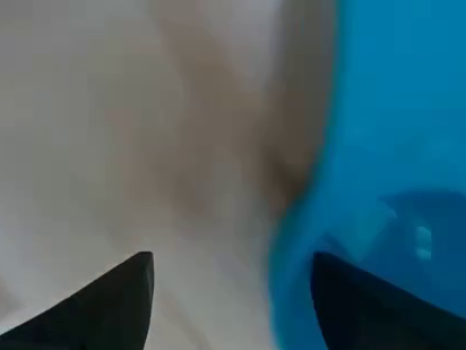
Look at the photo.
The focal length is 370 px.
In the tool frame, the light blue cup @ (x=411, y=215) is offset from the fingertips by 5.9 cm right, 0.9 cm up and 1.6 cm forward.
